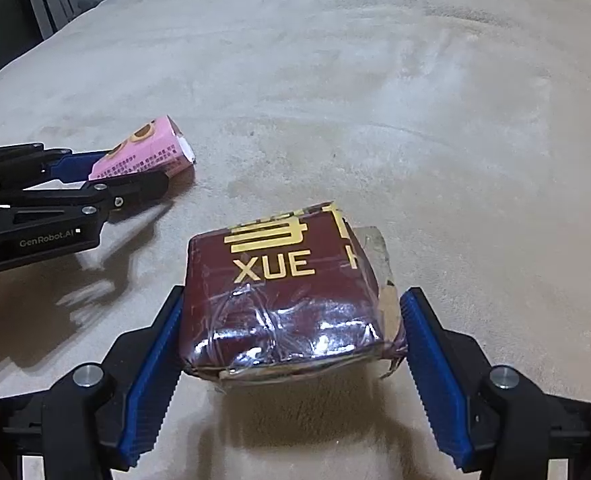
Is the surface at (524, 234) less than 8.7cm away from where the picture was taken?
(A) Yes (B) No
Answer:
(B)
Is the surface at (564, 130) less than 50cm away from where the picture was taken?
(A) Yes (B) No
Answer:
(A)
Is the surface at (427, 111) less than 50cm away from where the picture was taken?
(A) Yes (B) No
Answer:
(A)
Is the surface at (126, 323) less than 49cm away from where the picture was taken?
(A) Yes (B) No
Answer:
(A)
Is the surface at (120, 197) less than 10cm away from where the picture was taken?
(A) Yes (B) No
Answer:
(B)
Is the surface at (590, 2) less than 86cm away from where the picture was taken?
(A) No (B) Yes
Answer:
(B)
